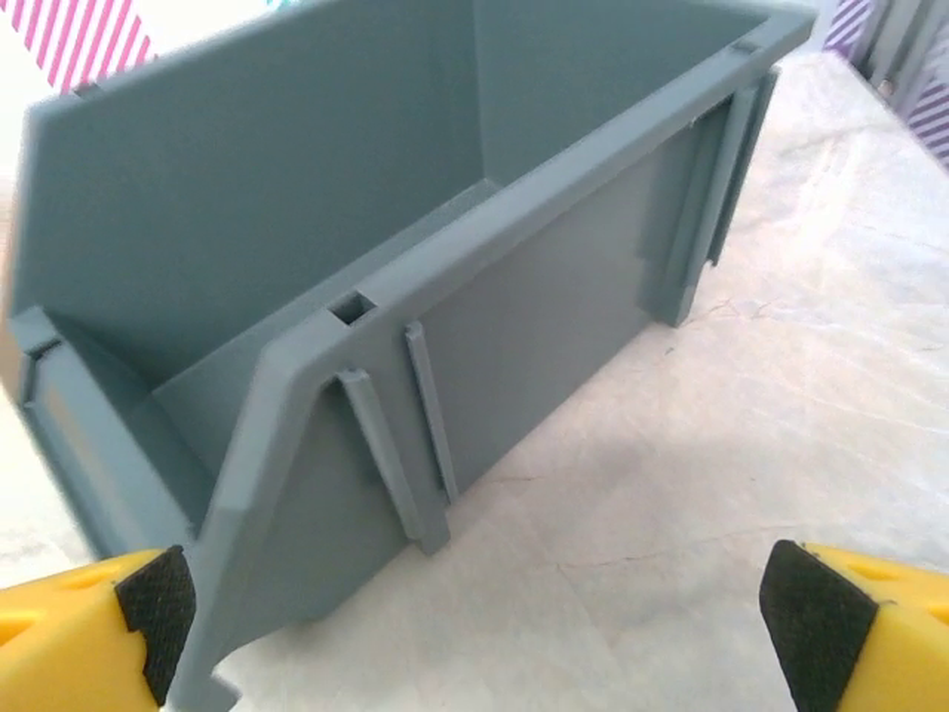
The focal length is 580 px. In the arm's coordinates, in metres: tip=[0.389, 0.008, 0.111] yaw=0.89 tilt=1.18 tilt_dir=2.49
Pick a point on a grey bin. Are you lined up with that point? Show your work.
Grey bin: at (334, 244)
Spot straight below the gripper: (498, 707)
Offset right in the picture ≈ -0.070 m
Offset up in the picture ≈ 0.188 m
Picture right, in the arm's axes = (cos(yaw), sin(yaw)) = (cos(0.89), sin(0.89)) = (0.629, 0.777)
Picture up, in the arm's axes = (-sin(yaw), cos(yaw)) = (-0.777, 0.629)
Move = offset right * picture right + offset up * picture up = -0.070 * (0.629, 0.777) + 0.188 * (-0.777, 0.629) = (-0.190, 0.064) m
Target = tip + move = (0.389, 0.008) + (-0.190, 0.064) = (0.199, 0.072) m
Length of the move = sqrt((-0.190)^2 + 0.064^2) = 0.200 m
Lined up (within 0.02 m)? 0.200 >= 0.02, so no
